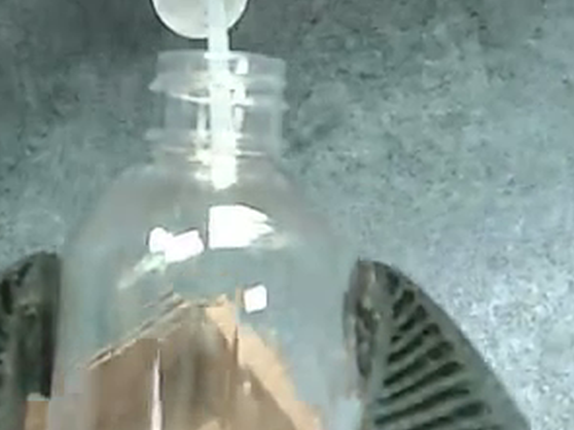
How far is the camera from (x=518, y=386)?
233mm

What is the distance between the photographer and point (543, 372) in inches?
9.29

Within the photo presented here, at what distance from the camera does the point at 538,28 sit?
27.5cm

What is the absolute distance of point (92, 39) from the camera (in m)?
0.252

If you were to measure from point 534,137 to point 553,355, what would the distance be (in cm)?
6.2

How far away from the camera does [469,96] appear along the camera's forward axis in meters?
0.263

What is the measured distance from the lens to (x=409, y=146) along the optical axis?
25.5 cm

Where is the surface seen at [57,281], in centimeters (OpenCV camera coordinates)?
(-3.4, 1.0, 12.7)

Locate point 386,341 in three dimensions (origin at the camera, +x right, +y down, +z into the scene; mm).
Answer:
(12, 16, 116)

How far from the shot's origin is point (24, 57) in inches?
9.73

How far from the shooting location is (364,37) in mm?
266

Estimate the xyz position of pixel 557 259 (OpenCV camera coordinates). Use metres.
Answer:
(0.072, 0.011, 0.248)

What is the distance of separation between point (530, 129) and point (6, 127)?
15.0 cm

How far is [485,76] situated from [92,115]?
4.61 inches

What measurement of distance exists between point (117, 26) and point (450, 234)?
11.3 centimetres

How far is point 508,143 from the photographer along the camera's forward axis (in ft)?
0.850

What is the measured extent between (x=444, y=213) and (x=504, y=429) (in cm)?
15.3

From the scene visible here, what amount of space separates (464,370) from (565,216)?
0.512 ft
